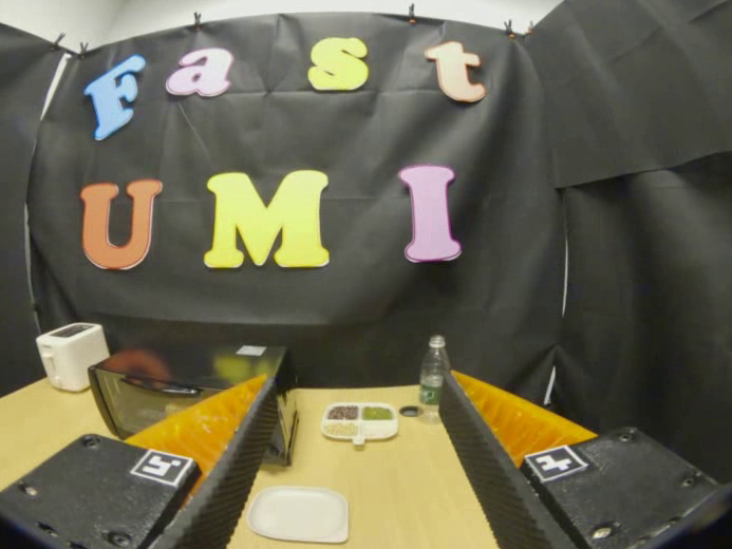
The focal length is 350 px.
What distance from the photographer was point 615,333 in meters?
0.71

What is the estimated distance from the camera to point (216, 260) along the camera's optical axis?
34.82 inches

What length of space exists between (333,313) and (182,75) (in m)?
1.04

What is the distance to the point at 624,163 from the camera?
0.64 metres

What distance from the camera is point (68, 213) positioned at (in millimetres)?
775

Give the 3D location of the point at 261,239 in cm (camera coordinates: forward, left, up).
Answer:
(90.2, 29.0, 10.9)

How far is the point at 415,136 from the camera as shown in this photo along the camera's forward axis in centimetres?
93.3

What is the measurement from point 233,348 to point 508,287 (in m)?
0.77

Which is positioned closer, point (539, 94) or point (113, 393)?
point (113, 393)

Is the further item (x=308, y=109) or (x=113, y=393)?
(x=308, y=109)

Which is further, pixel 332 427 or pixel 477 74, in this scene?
pixel 477 74

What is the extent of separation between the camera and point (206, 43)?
84.6 cm

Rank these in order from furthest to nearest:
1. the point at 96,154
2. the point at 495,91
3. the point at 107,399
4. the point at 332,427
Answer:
the point at 495,91, the point at 96,154, the point at 332,427, the point at 107,399

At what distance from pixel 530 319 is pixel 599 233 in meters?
0.36

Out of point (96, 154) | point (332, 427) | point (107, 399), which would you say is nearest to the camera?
point (107, 399)

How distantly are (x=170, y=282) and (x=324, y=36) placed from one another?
1.07 meters

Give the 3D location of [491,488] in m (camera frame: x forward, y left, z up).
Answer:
(0.081, -0.040, -0.077)

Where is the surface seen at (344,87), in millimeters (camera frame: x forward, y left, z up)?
(919, 61, 672)

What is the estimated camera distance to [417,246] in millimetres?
934

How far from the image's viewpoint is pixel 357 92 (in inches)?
36.16

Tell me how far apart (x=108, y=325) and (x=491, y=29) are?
6.156ft

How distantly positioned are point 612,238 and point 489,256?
37.7 centimetres

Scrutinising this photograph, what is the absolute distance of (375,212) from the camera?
0.93 meters
